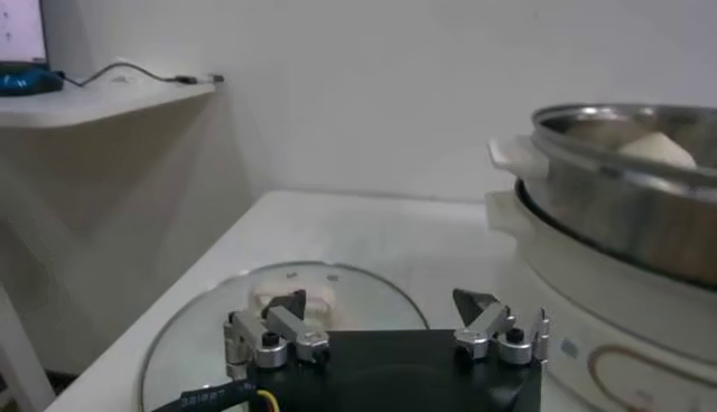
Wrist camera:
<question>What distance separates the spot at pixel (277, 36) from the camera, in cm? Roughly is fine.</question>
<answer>66 centimetres</answer>
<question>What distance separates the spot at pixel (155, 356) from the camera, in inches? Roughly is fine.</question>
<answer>14 inches</answer>
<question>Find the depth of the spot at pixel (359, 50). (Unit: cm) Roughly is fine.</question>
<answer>65 centimetres</answer>
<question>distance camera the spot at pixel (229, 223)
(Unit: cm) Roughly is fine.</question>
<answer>83 centimetres</answer>
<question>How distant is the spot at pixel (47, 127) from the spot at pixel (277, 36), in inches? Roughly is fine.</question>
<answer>15 inches</answer>
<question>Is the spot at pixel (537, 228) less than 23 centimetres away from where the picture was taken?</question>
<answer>Nope</answer>
